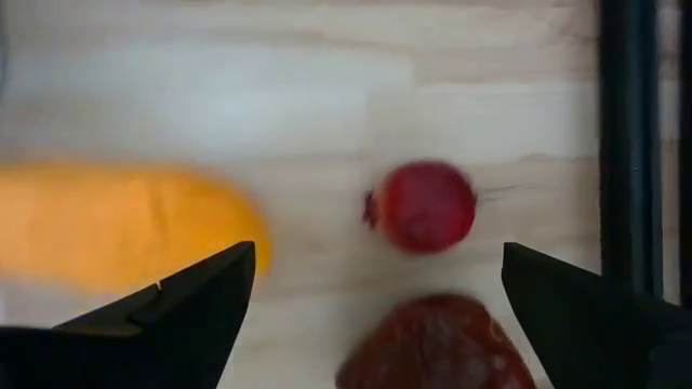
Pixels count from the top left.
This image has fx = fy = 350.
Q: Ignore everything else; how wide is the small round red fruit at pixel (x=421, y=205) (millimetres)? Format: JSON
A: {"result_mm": 43}
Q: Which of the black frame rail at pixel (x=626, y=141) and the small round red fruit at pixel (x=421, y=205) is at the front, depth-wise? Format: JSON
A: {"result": "small round red fruit"}
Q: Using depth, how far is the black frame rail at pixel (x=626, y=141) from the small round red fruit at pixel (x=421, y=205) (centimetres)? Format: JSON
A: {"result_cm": 13.8}
